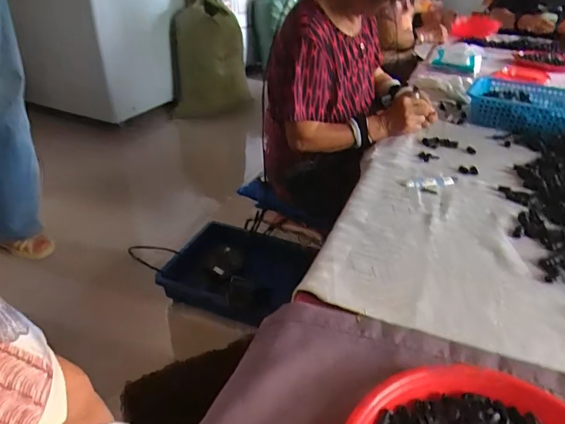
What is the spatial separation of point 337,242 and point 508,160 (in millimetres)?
516

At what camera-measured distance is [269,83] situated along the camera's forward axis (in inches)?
41.18

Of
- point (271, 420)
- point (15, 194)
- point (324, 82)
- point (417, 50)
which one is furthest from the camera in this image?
point (417, 50)

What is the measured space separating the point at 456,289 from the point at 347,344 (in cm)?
19.5

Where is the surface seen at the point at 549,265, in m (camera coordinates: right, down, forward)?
(0.381, 0.076, 0.576)

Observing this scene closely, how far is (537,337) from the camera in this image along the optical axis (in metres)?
0.474

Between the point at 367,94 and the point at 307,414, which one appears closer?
the point at 307,414

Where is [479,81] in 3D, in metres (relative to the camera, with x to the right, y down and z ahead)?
(0.562, -0.370, 1.157)

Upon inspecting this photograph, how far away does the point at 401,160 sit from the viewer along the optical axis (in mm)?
857

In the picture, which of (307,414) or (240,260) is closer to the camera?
(307,414)

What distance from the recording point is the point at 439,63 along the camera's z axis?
1.450 metres

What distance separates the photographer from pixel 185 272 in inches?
37.77

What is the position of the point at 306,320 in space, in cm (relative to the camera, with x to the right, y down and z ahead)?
(2.9, 12.5, 48.4)

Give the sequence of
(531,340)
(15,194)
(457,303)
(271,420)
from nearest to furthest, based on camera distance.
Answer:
(271,420)
(531,340)
(457,303)
(15,194)

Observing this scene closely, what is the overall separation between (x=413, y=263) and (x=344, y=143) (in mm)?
457

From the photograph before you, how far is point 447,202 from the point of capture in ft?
2.363

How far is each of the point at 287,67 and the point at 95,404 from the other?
83.0cm

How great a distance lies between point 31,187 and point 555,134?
1.428m

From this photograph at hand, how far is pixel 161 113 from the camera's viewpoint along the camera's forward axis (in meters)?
2.474

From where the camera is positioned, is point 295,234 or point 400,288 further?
point 295,234

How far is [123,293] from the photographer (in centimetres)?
125.5

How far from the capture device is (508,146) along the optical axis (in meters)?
0.950

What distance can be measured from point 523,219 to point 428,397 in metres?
0.412
